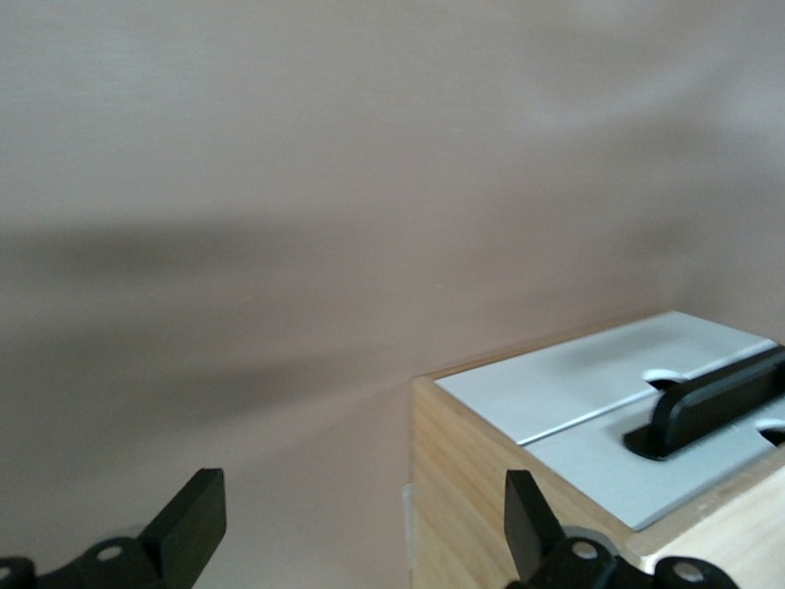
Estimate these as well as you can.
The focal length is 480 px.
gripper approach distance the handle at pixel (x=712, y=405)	5.1 inches
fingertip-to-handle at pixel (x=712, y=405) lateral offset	8.2 inches right
